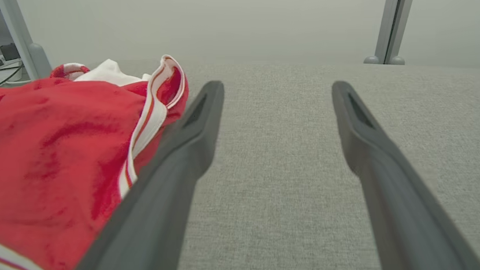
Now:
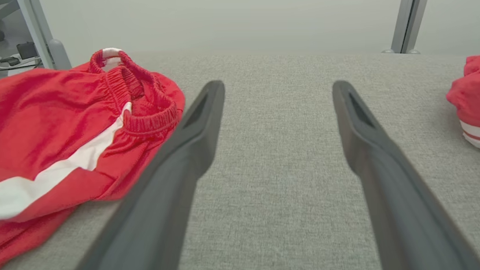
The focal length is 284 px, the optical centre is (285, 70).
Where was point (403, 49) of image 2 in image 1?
[387, 56]
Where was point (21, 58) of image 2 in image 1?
[5, 60]
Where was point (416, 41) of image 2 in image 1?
[400, 48]
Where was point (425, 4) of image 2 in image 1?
[409, 11]
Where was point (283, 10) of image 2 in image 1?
[266, 15]
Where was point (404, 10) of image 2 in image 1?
[388, 16]
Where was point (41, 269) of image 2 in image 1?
out of view
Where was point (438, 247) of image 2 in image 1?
on the gripper
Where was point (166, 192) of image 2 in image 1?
on the gripper
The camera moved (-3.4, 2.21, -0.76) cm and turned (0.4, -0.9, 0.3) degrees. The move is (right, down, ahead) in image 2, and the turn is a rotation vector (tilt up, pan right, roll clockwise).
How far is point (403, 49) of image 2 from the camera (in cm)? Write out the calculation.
In image 1: (387, 56)
Lens distortion: small
Corrected for the turn = (387, 56) rotated by (-0.4, 0.9, -0.3) degrees = (392, 57)
Parallax in x = 392 - 403 = -11 px
Pixels from centre = 392 - 285 = 107 px
Depth = (focal length * move right - pixels from centre * move ahead) / parallax = (284 * (-3.4) - 107 * (-0.76)) / (-11) = (-965.6 - (-81.32)) / (-11) = -884.28 / (-11) = 80.4 cm
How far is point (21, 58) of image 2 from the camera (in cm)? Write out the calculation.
In image 1: (5, 60)
Lens distortion: too large to triangulate
Depth: about 121.8 cm
